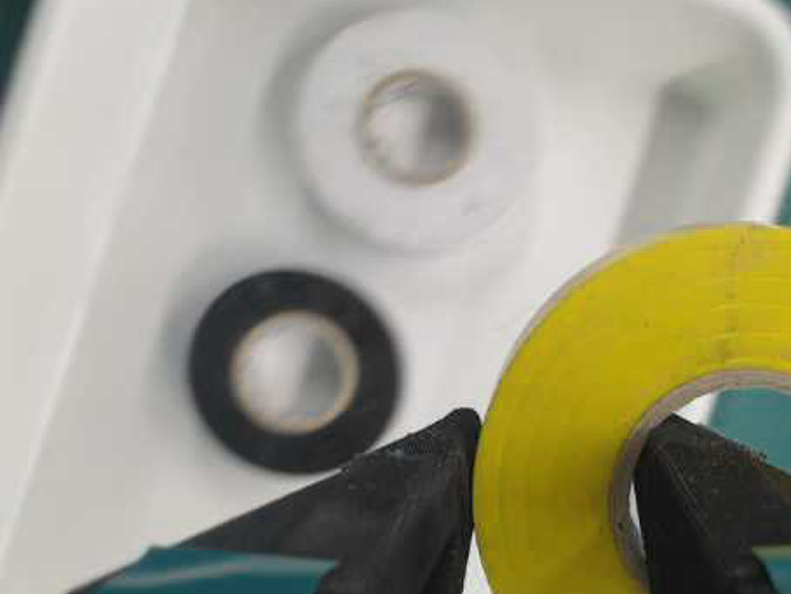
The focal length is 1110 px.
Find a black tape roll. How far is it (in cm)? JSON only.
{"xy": [293, 370], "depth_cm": 35.2}
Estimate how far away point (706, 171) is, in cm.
36.5
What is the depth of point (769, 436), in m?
0.377
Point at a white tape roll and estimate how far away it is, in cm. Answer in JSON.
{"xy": [412, 129], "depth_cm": 35.4}
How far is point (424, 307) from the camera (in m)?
0.371
